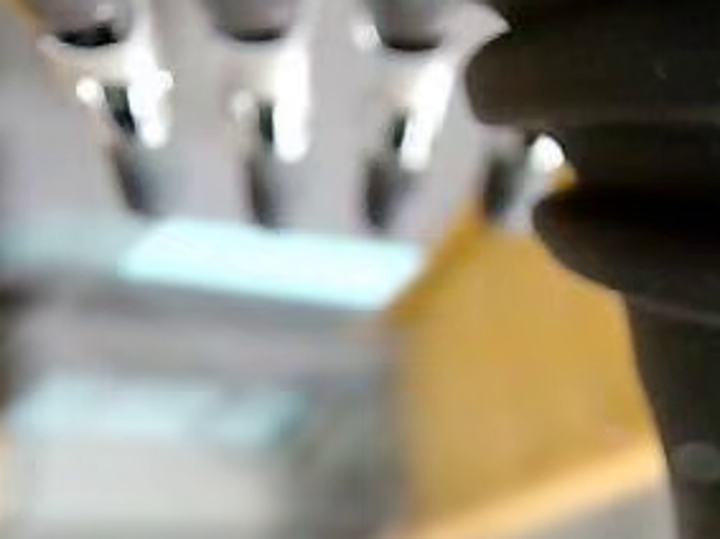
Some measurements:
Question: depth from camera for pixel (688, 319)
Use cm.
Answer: Approx. 7.5 cm

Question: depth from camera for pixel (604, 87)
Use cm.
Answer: Approx. 6.8 cm

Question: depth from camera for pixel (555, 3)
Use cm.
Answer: Approx. 7.8 cm

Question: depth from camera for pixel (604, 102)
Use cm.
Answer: Approx. 6.9 cm

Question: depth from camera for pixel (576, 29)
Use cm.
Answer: Approx. 7.3 cm

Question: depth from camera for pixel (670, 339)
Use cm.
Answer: Approx. 8.1 cm

